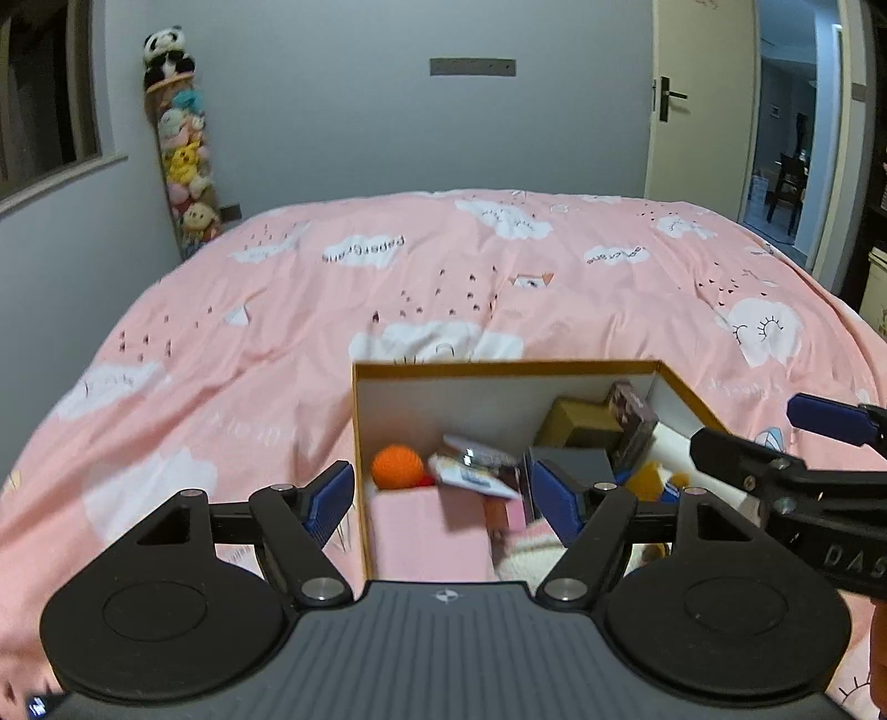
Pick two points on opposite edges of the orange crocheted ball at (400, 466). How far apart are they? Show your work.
Actual size ≈ 4.2 cm
Edges: (371, 469), (423, 464)
Size in the image = √((423 − 371)² + (469 − 464)²) = 52 px
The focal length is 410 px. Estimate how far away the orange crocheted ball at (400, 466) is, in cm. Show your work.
Depth = focal length × actual size / size in the image = 410 × 4.2 / 52 = 33.1 cm
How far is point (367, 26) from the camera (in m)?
1.477
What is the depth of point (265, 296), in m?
0.648
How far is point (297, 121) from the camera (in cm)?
172.9
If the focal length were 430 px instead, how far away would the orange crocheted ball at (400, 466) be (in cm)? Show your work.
Depth = focal length × actual size / size in the image = 430 × 4.2 / 52 = 34.7 cm
